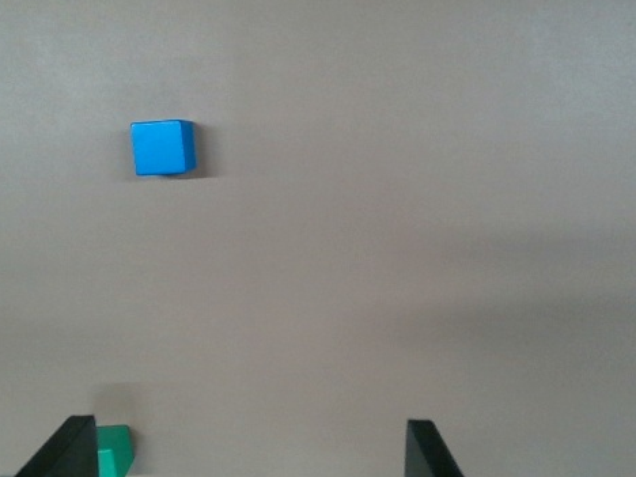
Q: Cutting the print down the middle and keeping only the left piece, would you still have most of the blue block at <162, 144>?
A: Yes.
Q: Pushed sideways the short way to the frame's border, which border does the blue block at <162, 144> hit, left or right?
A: Left.
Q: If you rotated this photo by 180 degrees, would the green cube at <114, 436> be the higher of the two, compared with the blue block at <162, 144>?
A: Yes.
